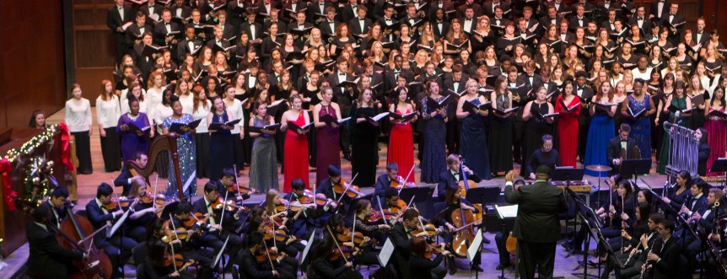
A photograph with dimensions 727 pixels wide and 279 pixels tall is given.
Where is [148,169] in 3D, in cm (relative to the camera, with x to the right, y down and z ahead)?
(-228, 32, 1306)

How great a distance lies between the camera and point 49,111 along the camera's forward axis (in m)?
18.6

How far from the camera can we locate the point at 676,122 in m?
14.9

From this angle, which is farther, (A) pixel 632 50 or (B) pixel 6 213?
(A) pixel 632 50

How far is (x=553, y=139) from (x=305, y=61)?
10.7 feet

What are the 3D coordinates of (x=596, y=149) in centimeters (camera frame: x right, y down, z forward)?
(289, 13, 1502)

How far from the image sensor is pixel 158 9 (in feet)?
59.1

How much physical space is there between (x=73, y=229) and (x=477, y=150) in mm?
5536

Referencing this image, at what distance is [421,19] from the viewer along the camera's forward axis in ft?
58.0

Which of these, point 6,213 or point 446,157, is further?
point 446,157

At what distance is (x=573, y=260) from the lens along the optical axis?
12339 millimetres

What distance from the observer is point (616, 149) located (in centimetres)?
1403

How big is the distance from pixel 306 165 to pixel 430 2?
540 centimetres

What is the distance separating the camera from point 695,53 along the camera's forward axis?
1749 centimetres

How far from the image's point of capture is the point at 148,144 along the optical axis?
14.5m

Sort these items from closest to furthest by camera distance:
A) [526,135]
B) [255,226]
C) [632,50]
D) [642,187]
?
[255,226] → [642,187] → [526,135] → [632,50]

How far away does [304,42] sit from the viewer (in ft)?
55.9

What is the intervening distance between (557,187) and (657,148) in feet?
17.5

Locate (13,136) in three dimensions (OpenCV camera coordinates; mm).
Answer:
(-3721, -27, 13112)

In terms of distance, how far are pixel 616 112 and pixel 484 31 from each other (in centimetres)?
296

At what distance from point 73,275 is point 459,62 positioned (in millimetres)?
6669

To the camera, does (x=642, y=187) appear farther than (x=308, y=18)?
No

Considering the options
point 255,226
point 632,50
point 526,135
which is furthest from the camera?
point 632,50
